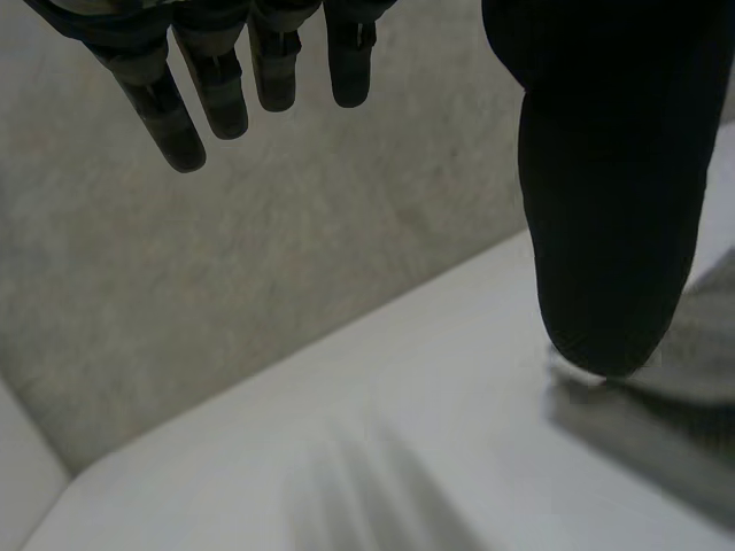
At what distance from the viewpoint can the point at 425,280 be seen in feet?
2.35

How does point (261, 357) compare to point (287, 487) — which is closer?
point (287, 487)

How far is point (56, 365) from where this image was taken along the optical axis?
59.8 cm

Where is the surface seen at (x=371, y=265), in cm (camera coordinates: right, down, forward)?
(0.5, -2.1, 69.2)

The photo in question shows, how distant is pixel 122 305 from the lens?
2.002ft

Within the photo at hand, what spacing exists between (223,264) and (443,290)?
0.32 m

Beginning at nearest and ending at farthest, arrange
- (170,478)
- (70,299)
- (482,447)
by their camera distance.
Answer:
(482,447) < (170,478) < (70,299)

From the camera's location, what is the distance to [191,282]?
2.065 feet

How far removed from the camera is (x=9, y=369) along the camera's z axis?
0.58 meters

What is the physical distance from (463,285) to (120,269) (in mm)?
468

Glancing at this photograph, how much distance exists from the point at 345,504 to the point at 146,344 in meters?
0.43

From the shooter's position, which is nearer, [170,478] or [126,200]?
[170,478]

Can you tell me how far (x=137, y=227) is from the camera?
0.60 meters

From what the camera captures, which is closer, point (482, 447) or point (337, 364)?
point (482, 447)

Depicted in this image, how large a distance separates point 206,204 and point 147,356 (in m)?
0.23

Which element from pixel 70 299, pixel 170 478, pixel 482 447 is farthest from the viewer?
pixel 70 299

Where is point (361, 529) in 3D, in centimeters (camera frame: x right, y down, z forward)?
(-0.5, 15.5, 27.7)

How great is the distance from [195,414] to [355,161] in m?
0.42

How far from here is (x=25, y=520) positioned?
0.50 metres

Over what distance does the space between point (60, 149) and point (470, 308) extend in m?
0.56

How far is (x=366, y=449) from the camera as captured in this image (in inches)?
14.11

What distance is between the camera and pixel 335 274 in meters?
0.68

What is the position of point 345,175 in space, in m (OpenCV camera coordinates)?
(-0.035, -0.154, 0.668)
